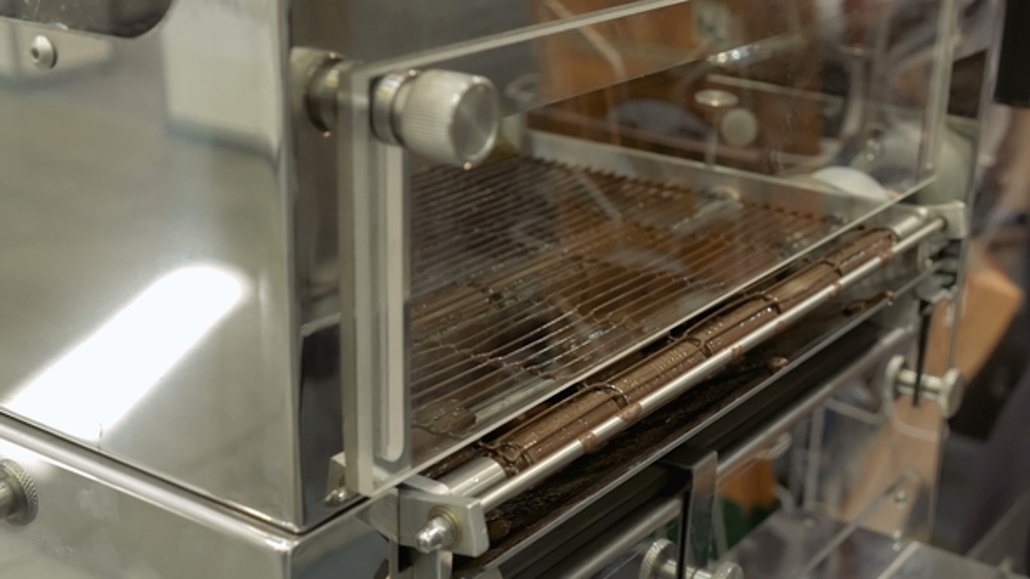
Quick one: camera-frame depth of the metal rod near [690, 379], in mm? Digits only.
813
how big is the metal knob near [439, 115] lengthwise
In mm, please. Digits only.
44
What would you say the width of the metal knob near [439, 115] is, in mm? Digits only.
31
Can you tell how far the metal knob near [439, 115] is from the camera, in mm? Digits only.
609
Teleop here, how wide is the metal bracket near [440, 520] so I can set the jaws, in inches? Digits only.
0.9
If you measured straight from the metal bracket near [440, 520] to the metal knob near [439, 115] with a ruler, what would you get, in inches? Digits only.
6.6
